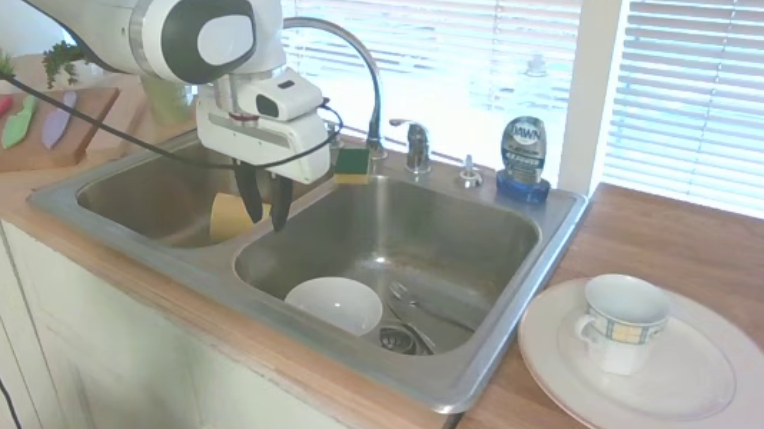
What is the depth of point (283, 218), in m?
0.719
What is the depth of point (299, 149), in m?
0.615
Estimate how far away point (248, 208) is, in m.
0.745
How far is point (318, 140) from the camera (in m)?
0.631
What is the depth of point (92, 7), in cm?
55.3
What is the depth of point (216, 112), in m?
0.696
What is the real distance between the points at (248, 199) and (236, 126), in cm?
10.6
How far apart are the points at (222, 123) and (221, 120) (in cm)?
0.4
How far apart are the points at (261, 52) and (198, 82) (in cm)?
9.3
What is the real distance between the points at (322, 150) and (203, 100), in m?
0.177
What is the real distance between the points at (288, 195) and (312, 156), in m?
0.097
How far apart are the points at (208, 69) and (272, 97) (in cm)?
9.1
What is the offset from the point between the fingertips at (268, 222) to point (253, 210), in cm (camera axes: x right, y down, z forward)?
-2.0, -1.5, 0.5
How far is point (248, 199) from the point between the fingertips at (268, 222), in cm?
4.1
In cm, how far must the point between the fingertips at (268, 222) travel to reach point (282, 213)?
4.5
